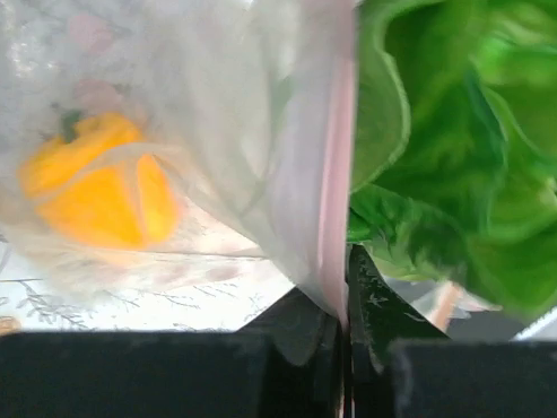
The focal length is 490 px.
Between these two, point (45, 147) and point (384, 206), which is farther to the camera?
point (45, 147)

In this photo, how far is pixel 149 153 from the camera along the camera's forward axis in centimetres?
33.4

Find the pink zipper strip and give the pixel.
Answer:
[332,176]

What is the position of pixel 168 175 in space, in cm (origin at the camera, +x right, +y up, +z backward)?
(-7.3, 2.3, -34.6)

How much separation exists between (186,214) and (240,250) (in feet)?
0.161

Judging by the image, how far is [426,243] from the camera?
0.471 feet

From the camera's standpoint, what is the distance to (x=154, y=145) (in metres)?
0.339

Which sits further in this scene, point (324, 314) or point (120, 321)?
point (120, 321)

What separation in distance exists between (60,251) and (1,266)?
0.116ft

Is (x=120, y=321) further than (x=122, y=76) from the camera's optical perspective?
Yes

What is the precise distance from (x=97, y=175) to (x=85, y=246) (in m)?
0.051

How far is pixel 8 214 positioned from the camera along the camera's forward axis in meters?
0.334

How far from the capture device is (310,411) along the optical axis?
5.5 cm

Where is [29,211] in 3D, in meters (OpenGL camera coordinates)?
(-0.155, -0.001, -0.333)

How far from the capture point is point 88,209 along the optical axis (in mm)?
330

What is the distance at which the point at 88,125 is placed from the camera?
1.097 feet

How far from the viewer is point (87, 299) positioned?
1.178 ft

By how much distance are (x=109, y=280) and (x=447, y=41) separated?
294 mm
